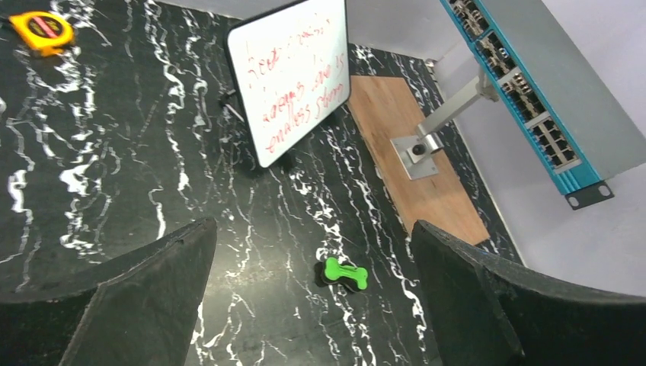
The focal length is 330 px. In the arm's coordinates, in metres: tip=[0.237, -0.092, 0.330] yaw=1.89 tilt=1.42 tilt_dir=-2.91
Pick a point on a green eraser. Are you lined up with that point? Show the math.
Green eraser: pixel (337, 271)
Spot straight below the gripper: (184, 316)
Error right in the picture ≈ 0.203 m
Error up in the picture ≈ 0.075 m
Picture right, in the arm's axes = (cos(yaw), sin(yaw)) = (cos(1.89), sin(1.89)) = (-0.314, 0.949)
Picture up, in the arm's axes = (-sin(yaw), cos(yaw)) = (-0.949, -0.314)
Move = error right × picture right + error up × picture up = 0.203 × (-0.314, 0.949) + 0.075 × (-0.949, -0.314) = (-0.135, 0.169) m
New position = tip + move = (0.237, -0.092) + (-0.135, 0.169) = (0.102, 0.077) m
Distance to move = √((-0.135)² + 0.169²) = 0.216 m
Lined up (within 0.02 m)? 0.216 ≥ 0.02, so no
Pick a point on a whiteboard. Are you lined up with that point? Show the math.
Whiteboard: pixel (286, 46)
Spot straight below the gripper: (184, 316)
Error right in the picture ≈ 0.049 m
Error up in the picture ≈ 0.352 m
Picture right, in the arm's axes = (cos(yaw), sin(yaw)) = (cos(1.89), sin(1.89)) = (-0.314, 0.949)
Picture up, in the arm's axes = (-sin(yaw), cos(yaw)) = (-0.949, -0.314)
Move = error right × picture right + error up × picture up = 0.049 × (-0.314, 0.949) + 0.352 × (-0.949, -0.314) = (-0.349, -0.064) m
New position = tip + move = (0.237, -0.092) + (-0.349, -0.064) = (-0.112, -0.156) m
Distance to move = √((-0.349)² + (-0.064)²) = 0.355 m
Lined up (within 0.02 m)? 0.355 ≥ 0.02, so no
